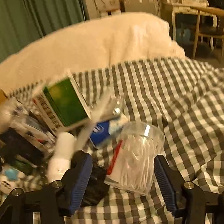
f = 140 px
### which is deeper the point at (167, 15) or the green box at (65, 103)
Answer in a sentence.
Of the point at (167, 15) and the green box at (65, 103), the more distant from the viewpoint is the point at (167, 15).

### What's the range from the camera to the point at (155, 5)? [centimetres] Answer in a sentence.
Seen from the camera, the point at (155, 5) lies at a depth of 143.5 cm.

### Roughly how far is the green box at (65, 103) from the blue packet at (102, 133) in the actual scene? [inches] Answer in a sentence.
The straight-line distance between the green box at (65, 103) and the blue packet at (102, 133) is 3.0 in.

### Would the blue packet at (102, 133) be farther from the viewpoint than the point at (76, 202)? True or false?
true

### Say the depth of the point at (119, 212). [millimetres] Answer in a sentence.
Looking through the camera, the point at (119, 212) is about 148 mm away.

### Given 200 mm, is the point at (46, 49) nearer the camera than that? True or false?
false

